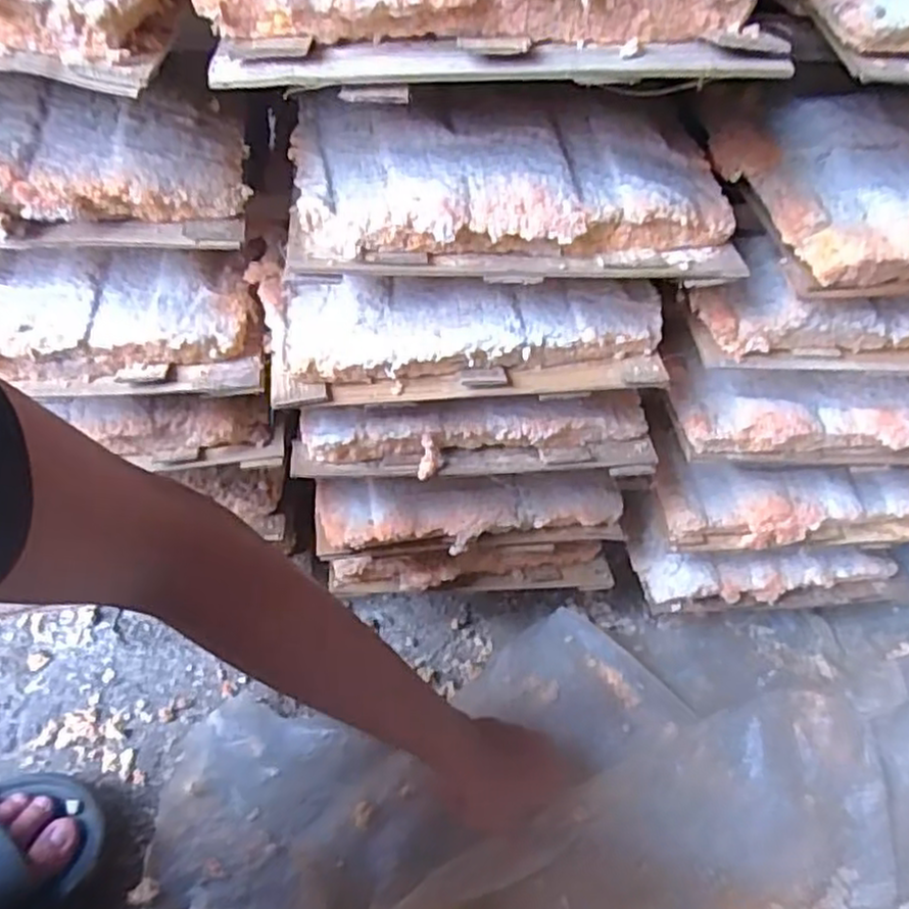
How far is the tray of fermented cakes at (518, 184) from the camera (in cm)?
38.4
